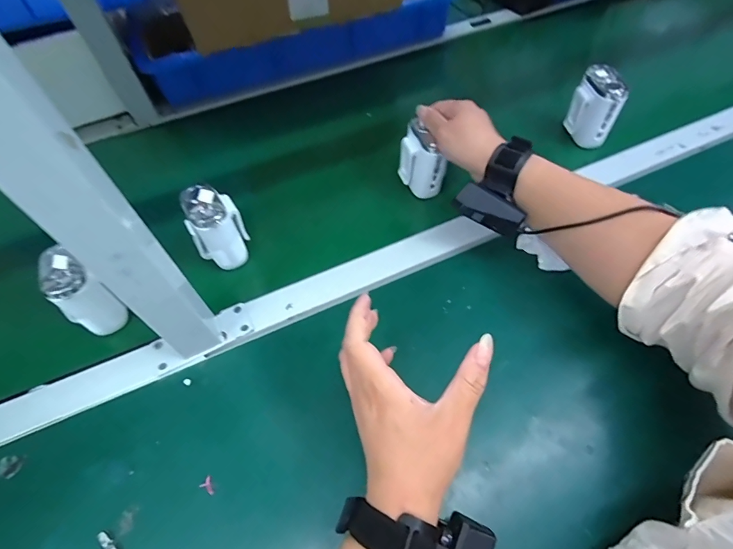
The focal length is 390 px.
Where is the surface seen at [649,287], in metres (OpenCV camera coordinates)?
(0.226, 0.010, 0.314)

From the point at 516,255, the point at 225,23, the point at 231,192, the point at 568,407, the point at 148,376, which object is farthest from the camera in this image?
the point at 231,192

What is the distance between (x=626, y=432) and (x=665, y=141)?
427mm

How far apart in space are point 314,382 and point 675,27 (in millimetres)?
1237

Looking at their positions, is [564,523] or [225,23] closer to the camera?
[564,523]

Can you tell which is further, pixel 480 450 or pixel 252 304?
pixel 252 304

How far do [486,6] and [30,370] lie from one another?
1.161m

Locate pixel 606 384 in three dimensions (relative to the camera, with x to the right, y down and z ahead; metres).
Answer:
(0.213, 0.098, 0.350)

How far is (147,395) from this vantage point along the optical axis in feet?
1.231

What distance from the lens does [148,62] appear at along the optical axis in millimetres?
588

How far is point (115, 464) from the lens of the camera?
0.344m

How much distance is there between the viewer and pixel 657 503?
29.5 cm

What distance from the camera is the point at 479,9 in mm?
833

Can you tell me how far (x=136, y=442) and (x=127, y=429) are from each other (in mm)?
17

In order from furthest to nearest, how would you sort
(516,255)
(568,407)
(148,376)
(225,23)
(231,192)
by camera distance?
(231,192) → (225,23) → (516,255) → (148,376) → (568,407)

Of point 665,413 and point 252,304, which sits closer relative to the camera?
point 665,413

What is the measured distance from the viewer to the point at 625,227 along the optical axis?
34.3 cm

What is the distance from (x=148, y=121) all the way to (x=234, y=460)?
0.552m

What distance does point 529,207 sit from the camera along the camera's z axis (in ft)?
1.364

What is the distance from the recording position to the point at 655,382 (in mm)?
338

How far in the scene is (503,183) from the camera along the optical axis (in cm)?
40.4

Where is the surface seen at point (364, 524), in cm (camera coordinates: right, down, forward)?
(-0.1, 15.8, 24.8)
